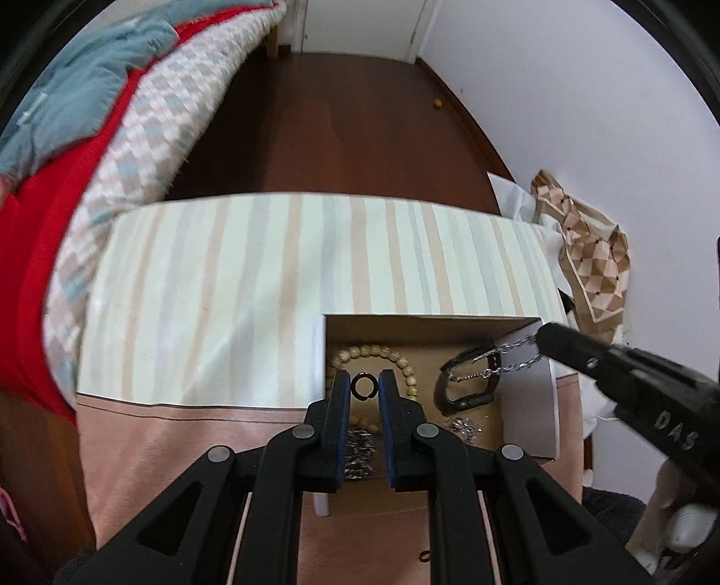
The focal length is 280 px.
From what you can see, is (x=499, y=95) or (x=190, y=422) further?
(x=499, y=95)

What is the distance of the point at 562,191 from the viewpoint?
0.652 m

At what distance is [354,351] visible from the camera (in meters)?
0.217

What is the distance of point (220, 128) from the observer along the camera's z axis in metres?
0.880

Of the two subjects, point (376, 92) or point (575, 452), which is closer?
point (575, 452)

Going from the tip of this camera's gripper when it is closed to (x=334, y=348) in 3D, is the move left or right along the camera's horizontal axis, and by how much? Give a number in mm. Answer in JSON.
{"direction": "left", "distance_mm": 22}

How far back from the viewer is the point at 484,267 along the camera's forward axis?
284 mm

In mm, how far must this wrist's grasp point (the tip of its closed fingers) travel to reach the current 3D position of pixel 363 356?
90

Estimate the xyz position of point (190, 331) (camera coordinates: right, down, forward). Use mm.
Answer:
(-147, 22, 203)

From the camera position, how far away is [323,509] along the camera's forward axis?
4.70 inches

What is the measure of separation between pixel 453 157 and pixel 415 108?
16.37 inches

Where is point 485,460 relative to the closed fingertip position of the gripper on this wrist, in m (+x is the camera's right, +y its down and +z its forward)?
(0.037, 0.012, -0.063)

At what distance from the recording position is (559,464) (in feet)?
0.713

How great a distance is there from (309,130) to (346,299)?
102.3 centimetres

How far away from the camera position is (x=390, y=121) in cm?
107.1

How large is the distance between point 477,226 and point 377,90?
139.9 cm

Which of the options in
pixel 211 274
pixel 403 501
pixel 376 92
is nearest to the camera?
pixel 403 501

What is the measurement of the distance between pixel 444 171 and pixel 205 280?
3.445 ft

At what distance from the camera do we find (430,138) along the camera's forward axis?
1.074 m

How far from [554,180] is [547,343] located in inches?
34.83

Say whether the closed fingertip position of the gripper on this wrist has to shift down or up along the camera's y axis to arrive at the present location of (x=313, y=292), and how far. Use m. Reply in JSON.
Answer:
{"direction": "up", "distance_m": 0.046}

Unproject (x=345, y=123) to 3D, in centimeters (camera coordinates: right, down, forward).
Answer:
(-7.2, -78.2, 100.4)

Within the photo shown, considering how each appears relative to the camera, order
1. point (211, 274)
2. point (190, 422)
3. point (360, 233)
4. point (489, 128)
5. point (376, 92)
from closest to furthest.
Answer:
point (190, 422), point (211, 274), point (360, 233), point (489, 128), point (376, 92)

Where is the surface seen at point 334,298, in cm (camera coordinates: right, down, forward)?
(-2.4, -0.6, 23.8)

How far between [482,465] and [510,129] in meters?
1.316

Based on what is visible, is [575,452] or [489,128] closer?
[575,452]

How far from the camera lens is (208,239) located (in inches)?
9.24
